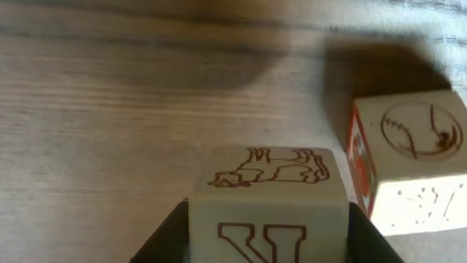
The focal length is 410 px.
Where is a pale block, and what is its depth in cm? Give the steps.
Position in the image: (266, 201)
Opposite edges: (190, 225), (347, 225)
Size in pixels = 347 - 190 = 157 px
True size: about 3.0 cm
Distance from the camera = focal length * true size / size in pixels = 410 * 3.0 / 157 = 7.8 cm
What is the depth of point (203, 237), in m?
0.078
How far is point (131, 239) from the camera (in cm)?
16.9
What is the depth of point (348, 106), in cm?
12.3
